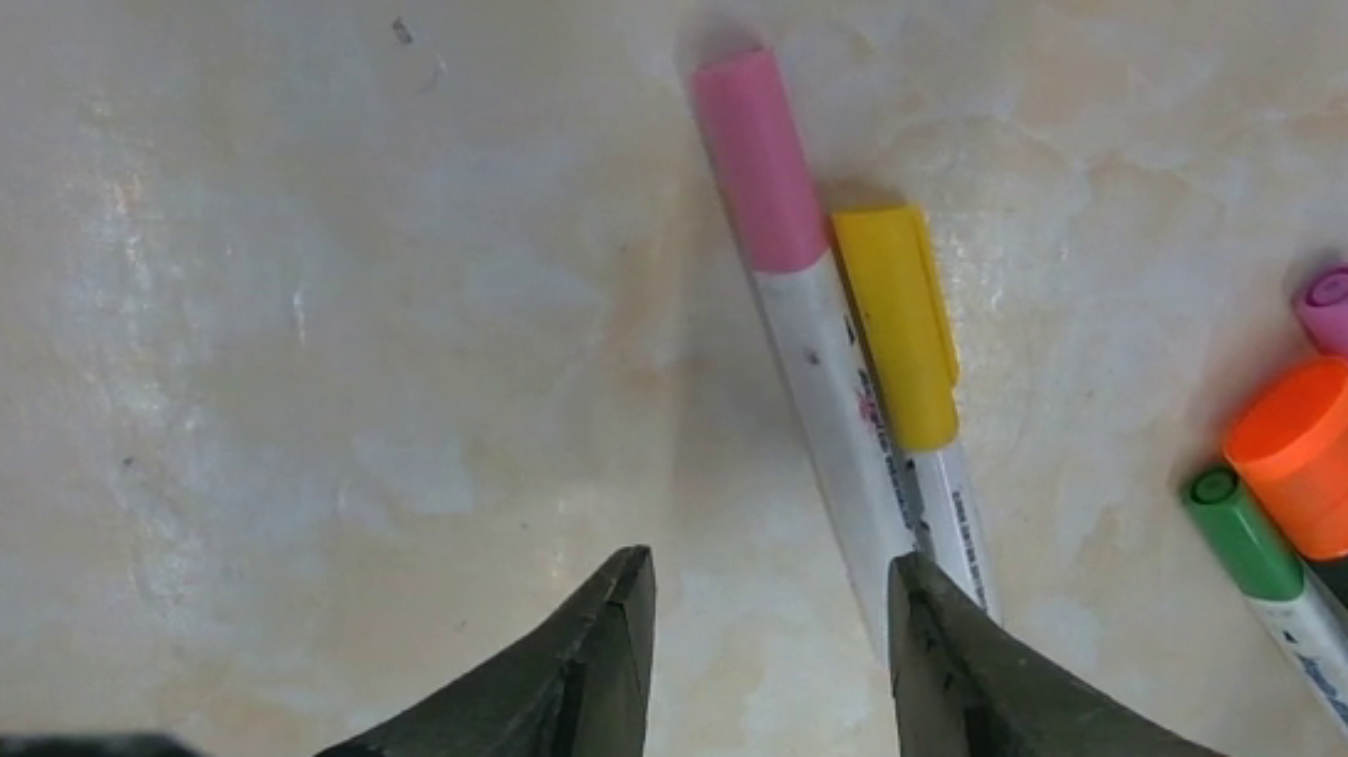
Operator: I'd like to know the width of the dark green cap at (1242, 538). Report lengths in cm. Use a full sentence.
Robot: The real-world width of the dark green cap at (1242, 538) is close to 1.2 cm.
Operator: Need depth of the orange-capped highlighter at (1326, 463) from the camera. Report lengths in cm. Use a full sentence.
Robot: The distance from the camera to the orange-capped highlighter at (1326, 463) is 16.9 cm.
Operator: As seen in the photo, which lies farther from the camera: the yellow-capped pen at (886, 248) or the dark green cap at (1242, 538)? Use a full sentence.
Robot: Of the yellow-capped pen at (886, 248) and the dark green cap at (1242, 538), the camera is farther from the dark green cap.
